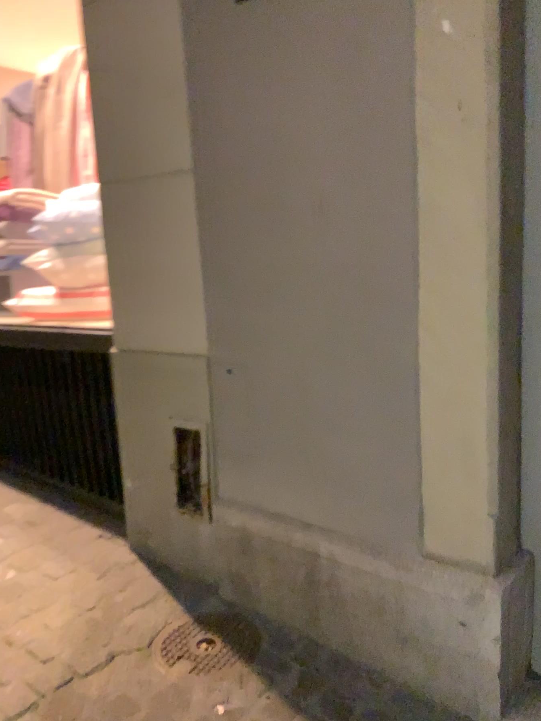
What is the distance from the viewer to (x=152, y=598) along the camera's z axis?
1.96 m

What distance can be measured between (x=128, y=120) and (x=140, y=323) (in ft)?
2.03

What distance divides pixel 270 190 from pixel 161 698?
1.28 metres

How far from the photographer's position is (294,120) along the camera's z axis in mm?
1591

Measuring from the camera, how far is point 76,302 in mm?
2698

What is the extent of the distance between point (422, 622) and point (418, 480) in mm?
345

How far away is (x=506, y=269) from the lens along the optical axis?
1.39 metres

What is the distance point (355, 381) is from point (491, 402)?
0.32 meters

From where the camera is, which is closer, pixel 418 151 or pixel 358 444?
pixel 418 151

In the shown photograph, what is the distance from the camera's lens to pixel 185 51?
178cm

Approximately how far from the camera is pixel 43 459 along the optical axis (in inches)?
109

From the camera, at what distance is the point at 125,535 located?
224cm

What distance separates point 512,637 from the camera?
1572 mm

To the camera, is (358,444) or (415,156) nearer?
(415,156)

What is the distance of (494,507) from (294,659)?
66cm

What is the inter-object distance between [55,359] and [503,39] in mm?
1992

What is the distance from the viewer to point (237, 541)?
192 centimetres

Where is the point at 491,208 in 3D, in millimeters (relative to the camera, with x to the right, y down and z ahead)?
(470, -323, 1369)

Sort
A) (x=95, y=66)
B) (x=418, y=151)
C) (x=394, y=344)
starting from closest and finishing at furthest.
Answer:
(x=418, y=151), (x=394, y=344), (x=95, y=66)

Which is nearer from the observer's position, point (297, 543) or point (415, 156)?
point (415, 156)

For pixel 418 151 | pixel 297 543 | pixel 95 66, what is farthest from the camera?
pixel 95 66

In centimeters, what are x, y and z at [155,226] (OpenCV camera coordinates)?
(-35, -41, 196)

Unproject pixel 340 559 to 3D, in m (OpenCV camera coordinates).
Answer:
(0.18, 0.51, 1.67)
